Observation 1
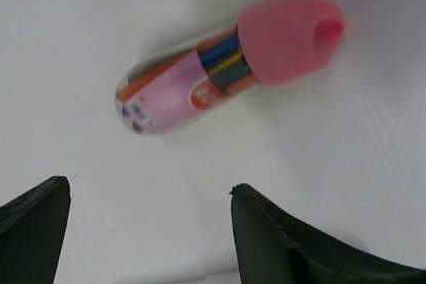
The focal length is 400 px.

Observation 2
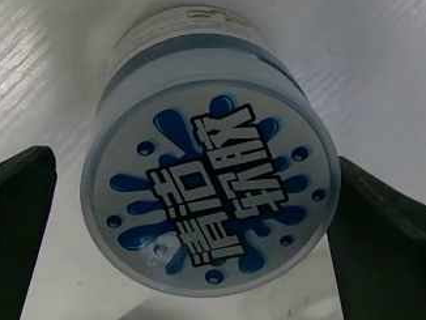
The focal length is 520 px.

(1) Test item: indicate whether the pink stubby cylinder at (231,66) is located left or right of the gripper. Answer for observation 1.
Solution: right
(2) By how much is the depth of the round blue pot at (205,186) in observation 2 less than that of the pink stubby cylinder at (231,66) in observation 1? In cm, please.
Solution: 7.8 cm
